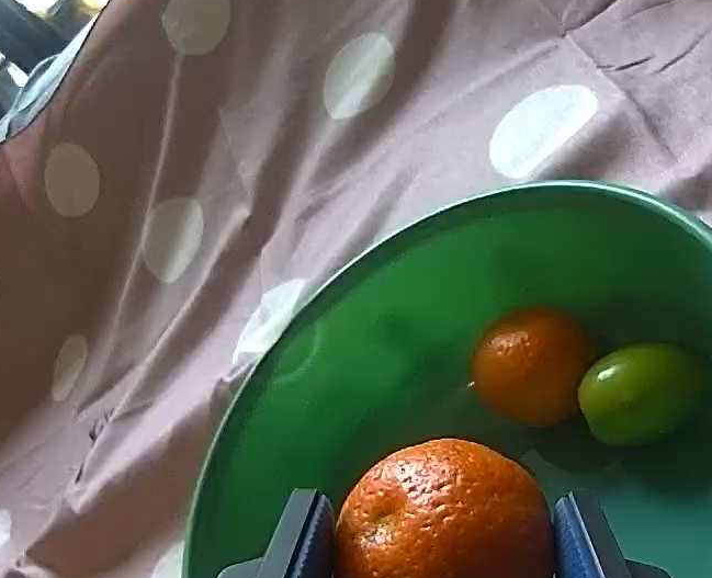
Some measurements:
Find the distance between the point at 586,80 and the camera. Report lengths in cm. Around 35.6 centimeters
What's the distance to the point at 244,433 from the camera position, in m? Around 0.258 meters
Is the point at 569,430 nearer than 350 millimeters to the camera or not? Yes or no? Yes
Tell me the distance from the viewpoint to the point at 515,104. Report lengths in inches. Around 15.2 inches
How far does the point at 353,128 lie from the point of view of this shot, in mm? Around 473 millimeters
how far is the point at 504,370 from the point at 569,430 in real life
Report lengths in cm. Around 3.6 centimeters
